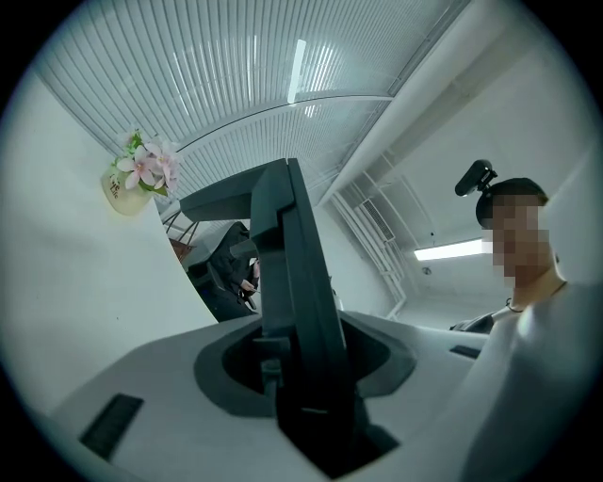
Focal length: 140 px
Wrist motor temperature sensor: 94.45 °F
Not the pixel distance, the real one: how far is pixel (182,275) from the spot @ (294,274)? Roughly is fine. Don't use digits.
thirty-nine centimetres
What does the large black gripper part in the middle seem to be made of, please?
It looks like plastic.
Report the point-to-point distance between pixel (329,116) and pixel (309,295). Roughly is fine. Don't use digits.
ninety-six centimetres
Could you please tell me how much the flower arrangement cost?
Sorry, the photo can't show that.
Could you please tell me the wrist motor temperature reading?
The wrist motor temperature reading is 94.45 °F.
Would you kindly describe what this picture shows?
A fisheye view shows a black gripper in the centre, pink and white flowers in a pale pot on a white surface to the left, a person with a blurred face wearing a head-mounted device on the right, and a ribbed ceiling with lights above.
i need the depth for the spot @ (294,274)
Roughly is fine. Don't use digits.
eight centimetres
